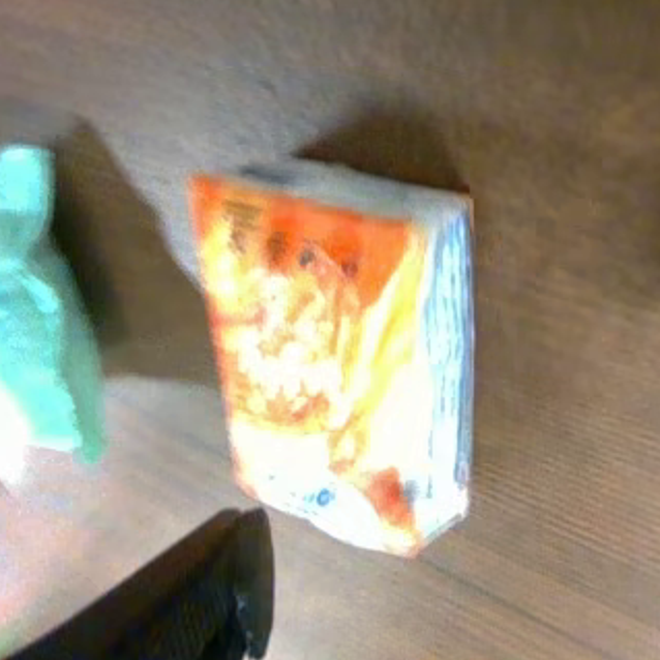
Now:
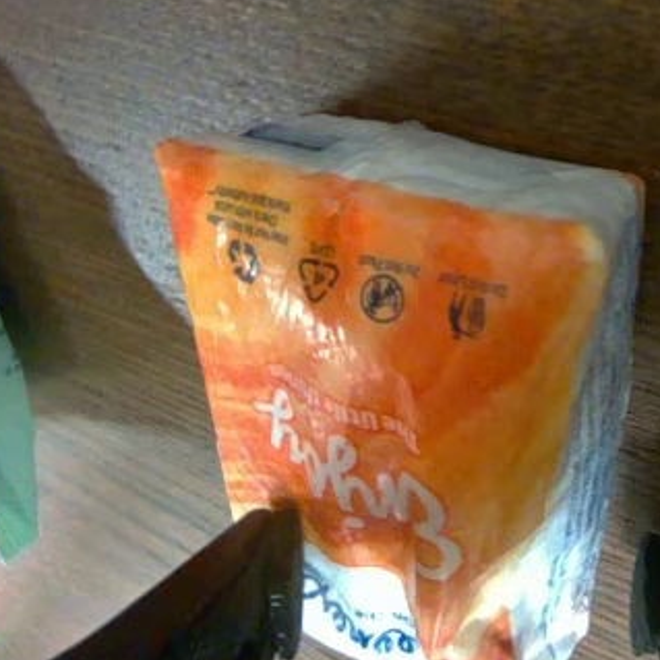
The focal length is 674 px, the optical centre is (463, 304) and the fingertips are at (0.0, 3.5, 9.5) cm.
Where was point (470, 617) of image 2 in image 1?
[365, 465]
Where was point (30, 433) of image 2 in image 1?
[100, 381]
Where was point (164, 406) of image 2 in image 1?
[192, 363]
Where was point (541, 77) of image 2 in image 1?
[415, 137]
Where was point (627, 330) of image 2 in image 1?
[466, 287]
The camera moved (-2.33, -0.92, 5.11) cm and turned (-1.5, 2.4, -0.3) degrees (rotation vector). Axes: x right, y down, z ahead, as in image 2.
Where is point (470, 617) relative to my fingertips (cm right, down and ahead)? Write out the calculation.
Match in image 1: (365, 465)
Lens distortion: small
Without the rotation = (365, 465) rotated by (1.5, -2.4, 0.3) degrees = (336, 447)
Disparity in y = 447 - 617 = -170 px
Pixels from centre = 447 - 304 = 143 px
Depth = (focal length * move down - pixels from centre * move ahead) / disparity = (674 * (-0.92) - 143 * 5.11) / (-170) = (-620.08 - 730.73) / (-170) = -1350.81 / (-170) = 7.9 cm
Right of the camera = (x - centre x) * depth / focal length = (470 - 463) * 7.9 / 674 = 0.1 cm
Down from the camera = (y - centre y) * depth / focal length = (617 - 304) * 7.9 / 674 = 3.7 cm
Offset = (right, down, depth) - fingertips = (0.1, 3.7, 7.9) - (0.0, 3.5, 9.5) = (0.1, 0.2, -1.6) cm
Between the fingers? yes
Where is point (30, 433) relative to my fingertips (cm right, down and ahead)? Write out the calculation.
Match in image 1: (100, 381)
Lens distortion: small
Without the rotation = (100, 381) rotated by (1.5, -2.4, 0.3) degrees = (63, 363)
Disparity in y = 363 - 433 = -70 px
Pixels from centre = 363 - 304 = 59 px
Depth = (focal length * move down - pixels from centre * move ahead) / disparity = (674 * (-0.92) - 59 * 5.11) / (-70) = (-620.08 - 301.49) / (-70) = -921.57 / (-70) = 13.2 cm
Right of the camera = (x - centre x) * depth / focal length = (30 - 463) * 13.2 / 674 = -8.5 cm
Down from the camera = (y - centre y) * depth / focal length = (433 - 304) * 13.2 / 674 = 2.5 cm
Offset = (right, down, depth) - fingertips = (-8.5, 2.5, 13.2) - (0.0, 3.5, 9.5) = (-8.5, -1.0, 3.7) cm
Between the fingers? no
